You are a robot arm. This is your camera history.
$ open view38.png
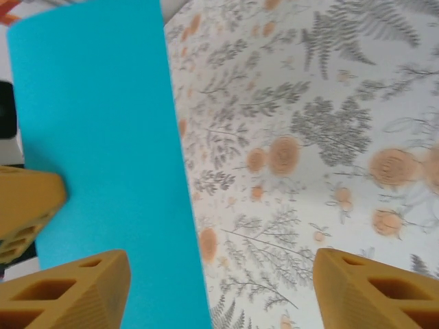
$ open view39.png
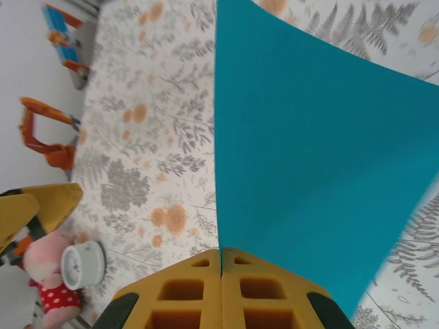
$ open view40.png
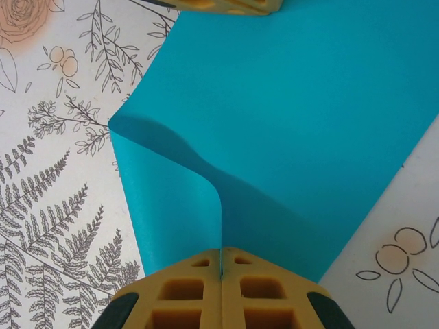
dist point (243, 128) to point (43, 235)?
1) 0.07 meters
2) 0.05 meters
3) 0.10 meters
3)
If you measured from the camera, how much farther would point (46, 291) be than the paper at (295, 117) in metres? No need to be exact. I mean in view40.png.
0.03 meters
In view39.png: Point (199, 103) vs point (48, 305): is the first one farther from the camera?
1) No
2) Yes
1)
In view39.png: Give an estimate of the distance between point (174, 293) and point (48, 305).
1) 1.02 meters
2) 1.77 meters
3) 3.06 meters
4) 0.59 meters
4)
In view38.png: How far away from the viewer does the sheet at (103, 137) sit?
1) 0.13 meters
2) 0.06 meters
1)
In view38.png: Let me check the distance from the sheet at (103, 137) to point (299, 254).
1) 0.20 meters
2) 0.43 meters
1)
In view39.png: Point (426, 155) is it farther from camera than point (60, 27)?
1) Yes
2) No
2)
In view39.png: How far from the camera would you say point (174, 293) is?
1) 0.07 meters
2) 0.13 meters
1)
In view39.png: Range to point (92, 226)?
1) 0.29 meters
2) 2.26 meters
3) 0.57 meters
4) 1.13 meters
3)
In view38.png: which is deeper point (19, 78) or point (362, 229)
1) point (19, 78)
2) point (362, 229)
2)
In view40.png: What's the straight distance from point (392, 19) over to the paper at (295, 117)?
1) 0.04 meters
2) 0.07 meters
1)
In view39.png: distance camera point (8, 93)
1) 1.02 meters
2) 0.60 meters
2)
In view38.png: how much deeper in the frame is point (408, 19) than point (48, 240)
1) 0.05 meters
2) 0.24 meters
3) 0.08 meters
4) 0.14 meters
1)
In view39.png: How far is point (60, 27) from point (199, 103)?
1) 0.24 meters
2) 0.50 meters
2)
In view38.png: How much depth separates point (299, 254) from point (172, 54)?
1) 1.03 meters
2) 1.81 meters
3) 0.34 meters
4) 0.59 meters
3)
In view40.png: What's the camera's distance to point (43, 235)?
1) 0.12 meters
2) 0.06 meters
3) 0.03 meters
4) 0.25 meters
1)
